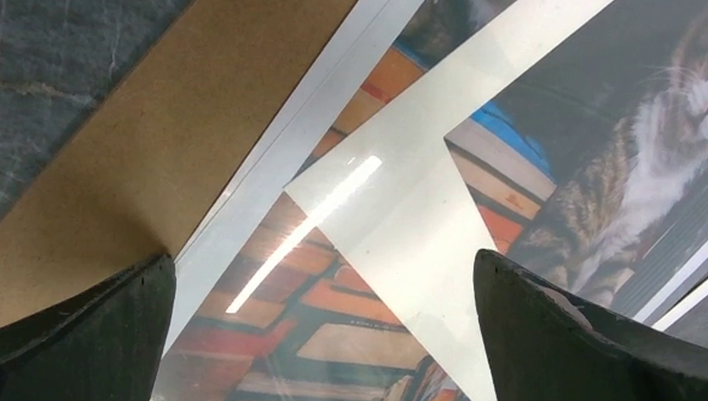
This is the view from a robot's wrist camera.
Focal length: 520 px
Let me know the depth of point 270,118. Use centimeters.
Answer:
14.1 cm
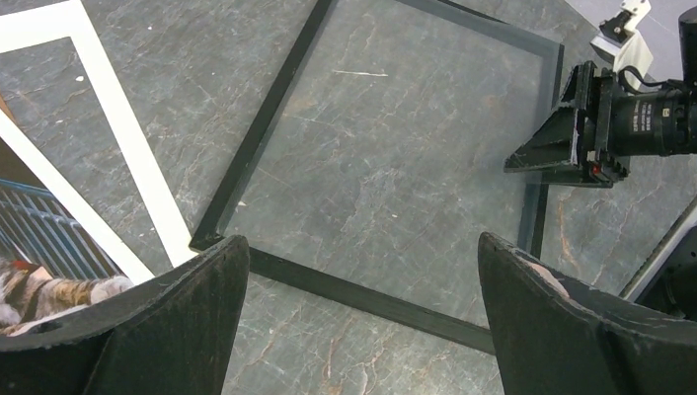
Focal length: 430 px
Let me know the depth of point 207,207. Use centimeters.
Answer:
42.8 cm
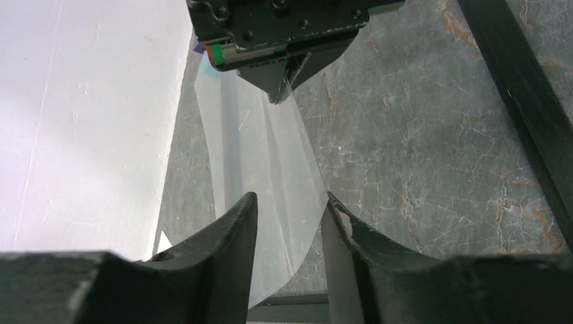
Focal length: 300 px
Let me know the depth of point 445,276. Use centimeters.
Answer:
3.5 cm
